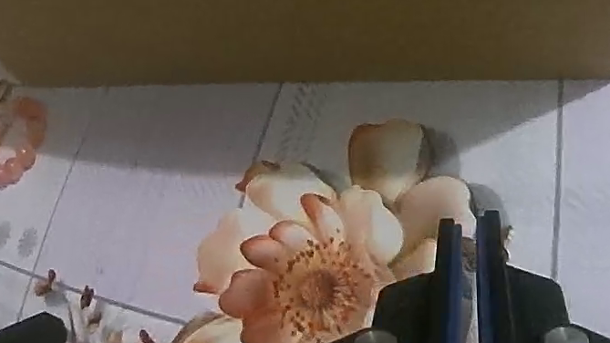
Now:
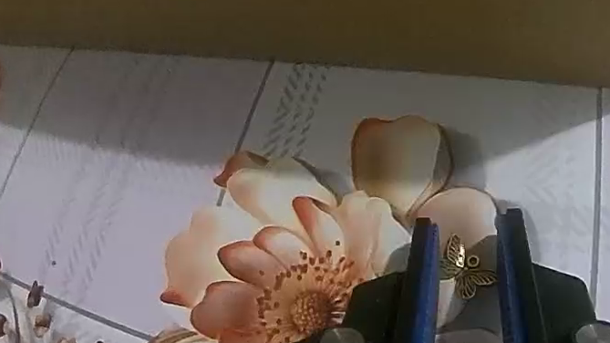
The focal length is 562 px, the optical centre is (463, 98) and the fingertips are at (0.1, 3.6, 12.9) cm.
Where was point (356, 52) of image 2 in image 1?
[347, 68]
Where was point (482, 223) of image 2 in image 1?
[457, 203]
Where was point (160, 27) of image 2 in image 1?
[183, 61]
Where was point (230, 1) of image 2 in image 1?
[237, 33]
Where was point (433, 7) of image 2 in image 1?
[402, 23]
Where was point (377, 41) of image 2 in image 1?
[363, 57]
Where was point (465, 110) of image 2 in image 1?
[443, 110]
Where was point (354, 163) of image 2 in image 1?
[350, 163]
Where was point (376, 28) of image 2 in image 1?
[359, 46]
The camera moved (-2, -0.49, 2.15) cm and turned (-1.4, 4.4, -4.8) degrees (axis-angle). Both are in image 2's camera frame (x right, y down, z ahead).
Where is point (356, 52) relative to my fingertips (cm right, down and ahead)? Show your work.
Same point in image 1: (347, 68)
Lens distortion: small
Corrected for the turn = (347, 68) rotated by (1.4, -4.4, 4.8) degrees = (305, 42)
Disparity in x = 305 − 356 = -51 px
Pixels from centre = 305 − 463 = -158 px
Depth = (focal length × move right − pixels from centre × move ahead) ÷ disparity = (562 × (-2) − (-158) × 2.15) ÷ (-51) = (-1124 − (-339.7)) ÷ (-51) = -784.3 ÷ (-51) = 15.4 cm
Right of the camera = (x − centre x) × depth ÷ focal length = (356 − 463) × 15.4 ÷ 562 = -2.9 cm
Down from the camera = (y − centre y) × depth ÷ focal length = (52 − 98) × 15.4 ÷ 562 = -1.3 cm
Offset = (right, down, depth) − fingertips = (-2.9, -1.3, 15.4) − (0.1, 3.6, 12.9) = (-3.0, -4.9, 2.5) cm
Between the fingers? no
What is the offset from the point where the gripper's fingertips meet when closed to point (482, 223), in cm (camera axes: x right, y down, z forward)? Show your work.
Same point in image 1: (457, 203)
Lens distortion: small
Corrected for the turn = (457, 203) rotated by (1.4, -4.4, 4.8) degrees = (406, 187)
Disparity in x = 406 − 482 = -76 px
Pixels from centre = 406 − 463 = -57 px
Depth = (focal length × move right − pixels from centre × move ahead) ÷ disparity = (562 × (-2) − (-57) × 2.15) ÷ (-76) = (-1124 − (-122.55)) ÷ (-76) = -1001.45 ÷ (-76) = 13.2 cm
Right of the camera = (x − centre x) × depth ÷ focal length = (482 − 463) × 13.2 ÷ 562 = 0.4 cm
Down from the camera = (y − centre y) × depth ÷ focal length = (223 − 98) × 13.2 ÷ 562 = 2.9 cm
Offset = (right, down, depth) − fingertips = (0.4, 2.9, 13.2) − (0.1, 3.6, 12.9) = (0.3, -0.7, 0.3) cm
Between the fingers? yes
